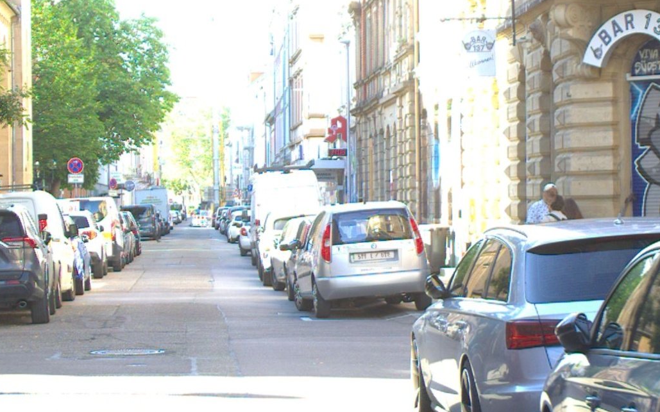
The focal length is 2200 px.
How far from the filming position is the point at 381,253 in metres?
31.2

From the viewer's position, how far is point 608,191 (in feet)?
102

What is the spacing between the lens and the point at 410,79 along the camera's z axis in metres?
62.8

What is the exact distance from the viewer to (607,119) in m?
31.3

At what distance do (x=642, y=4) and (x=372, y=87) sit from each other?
45942mm

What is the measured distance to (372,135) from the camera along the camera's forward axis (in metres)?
76.9

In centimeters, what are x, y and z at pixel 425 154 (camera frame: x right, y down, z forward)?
(246, -133, 5700)

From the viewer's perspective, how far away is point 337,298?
3172 cm

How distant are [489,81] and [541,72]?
5.88m

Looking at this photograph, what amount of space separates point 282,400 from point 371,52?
196 ft

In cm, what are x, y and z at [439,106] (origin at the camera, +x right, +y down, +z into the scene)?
(271, -244, 5452)

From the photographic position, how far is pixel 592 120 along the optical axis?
1237 inches

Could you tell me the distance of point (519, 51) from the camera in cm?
3513

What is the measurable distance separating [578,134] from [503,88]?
380 inches

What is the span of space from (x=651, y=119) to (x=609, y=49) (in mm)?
1203

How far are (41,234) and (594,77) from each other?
818cm

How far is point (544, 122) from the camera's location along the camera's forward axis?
37910mm

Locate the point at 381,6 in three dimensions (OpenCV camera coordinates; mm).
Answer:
(1659, -6468, 71694)
